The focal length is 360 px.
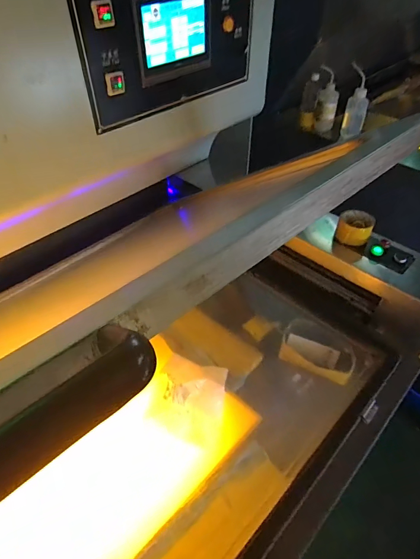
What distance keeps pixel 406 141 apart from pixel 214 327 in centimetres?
67.7

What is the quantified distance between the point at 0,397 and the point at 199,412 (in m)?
0.692

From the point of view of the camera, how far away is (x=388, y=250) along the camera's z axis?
84.3cm

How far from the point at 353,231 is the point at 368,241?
0.047 meters

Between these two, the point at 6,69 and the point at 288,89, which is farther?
the point at 288,89

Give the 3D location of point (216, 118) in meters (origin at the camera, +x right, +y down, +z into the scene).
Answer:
(0.017, -0.428, 0.949)

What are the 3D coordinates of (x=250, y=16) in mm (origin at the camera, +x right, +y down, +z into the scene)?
(86, -569, 771)

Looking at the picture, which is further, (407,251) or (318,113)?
(318,113)

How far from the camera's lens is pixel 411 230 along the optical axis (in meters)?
1.298

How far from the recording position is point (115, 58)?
0.601 meters

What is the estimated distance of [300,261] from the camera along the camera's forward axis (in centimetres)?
95.7

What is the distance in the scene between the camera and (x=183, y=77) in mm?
724

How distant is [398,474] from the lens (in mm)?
1494

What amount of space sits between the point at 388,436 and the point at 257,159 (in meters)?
1.323

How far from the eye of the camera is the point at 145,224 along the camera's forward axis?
39.76 inches

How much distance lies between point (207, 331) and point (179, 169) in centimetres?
48.8

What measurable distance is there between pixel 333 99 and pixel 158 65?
82.1 cm

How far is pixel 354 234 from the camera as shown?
0.857 meters

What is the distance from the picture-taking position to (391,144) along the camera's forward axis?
0.408m

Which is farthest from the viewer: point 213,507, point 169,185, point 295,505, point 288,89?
point 288,89

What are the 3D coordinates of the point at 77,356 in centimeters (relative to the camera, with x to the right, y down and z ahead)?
(-8.1, 4.7, 21.7)

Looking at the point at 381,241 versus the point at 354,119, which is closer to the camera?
the point at 381,241

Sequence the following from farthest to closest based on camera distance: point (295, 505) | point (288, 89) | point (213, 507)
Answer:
1. point (288, 89)
2. point (213, 507)
3. point (295, 505)
